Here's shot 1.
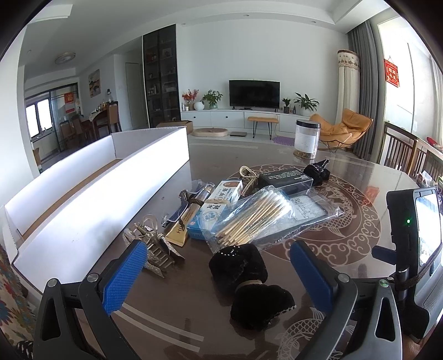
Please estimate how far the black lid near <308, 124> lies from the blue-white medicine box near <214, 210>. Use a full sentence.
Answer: Measured in 3D, the distance from the black lid near <308, 124> to the blue-white medicine box near <214, 210> is 42.1 cm.
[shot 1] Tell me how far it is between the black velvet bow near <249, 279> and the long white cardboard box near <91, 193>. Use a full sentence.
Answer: The 3D distance between the black velvet bow near <249, 279> and the long white cardboard box near <91, 193> comes to 22.3 cm.
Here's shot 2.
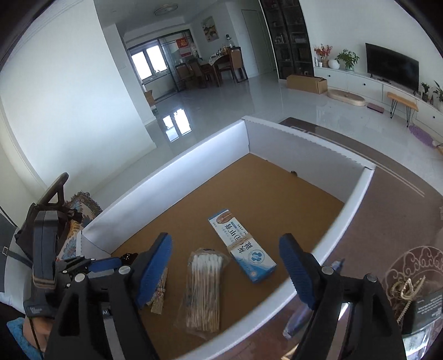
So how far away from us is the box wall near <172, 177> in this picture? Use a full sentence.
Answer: The range from the camera to the box wall near <172, 177> is 32.6 cm.
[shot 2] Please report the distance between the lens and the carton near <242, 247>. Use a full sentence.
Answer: From the lens, the carton near <242, 247> is about 21.4 cm away.
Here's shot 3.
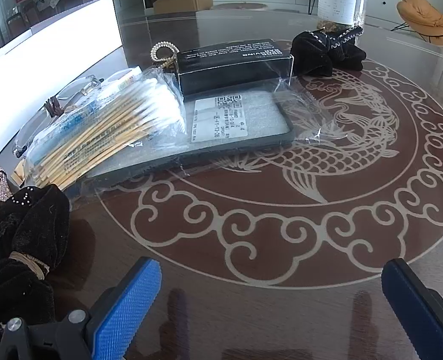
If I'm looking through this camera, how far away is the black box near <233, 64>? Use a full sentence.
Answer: The distance from the camera to the black box near <233, 64> is 21.1 cm.
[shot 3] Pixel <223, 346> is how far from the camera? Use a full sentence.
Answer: The estimated depth of pixel <223, 346> from the camera is 10.4 cm.
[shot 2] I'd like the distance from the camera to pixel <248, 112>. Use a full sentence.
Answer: The z-distance from the camera to pixel <248, 112> is 199.2 cm.
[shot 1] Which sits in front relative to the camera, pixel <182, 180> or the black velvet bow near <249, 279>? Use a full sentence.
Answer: Between pixel <182, 180> and the black velvet bow near <249, 279>, the one closer to the camera is the black velvet bow near <249, 279>.
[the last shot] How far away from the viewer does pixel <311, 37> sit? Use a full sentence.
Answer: The estimated depth of pixel <311, 37> from the camera is 22.6 cm.
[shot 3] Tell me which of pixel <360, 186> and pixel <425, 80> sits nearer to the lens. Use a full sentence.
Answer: Looking at pixel <360, 186> and pixel <425, 80>, what sits nearer the lens is pixel <360, 186>.
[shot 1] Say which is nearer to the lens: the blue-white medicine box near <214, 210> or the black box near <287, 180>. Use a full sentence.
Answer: From the camera's viewpoint, the closer of the blue-white medicine box near <214, 210> and the black box near <287, 180> is the blue-white medicine box.
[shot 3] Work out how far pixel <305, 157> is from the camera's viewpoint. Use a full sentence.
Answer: The depth of pixel <305, 157> is 17.4 cm.
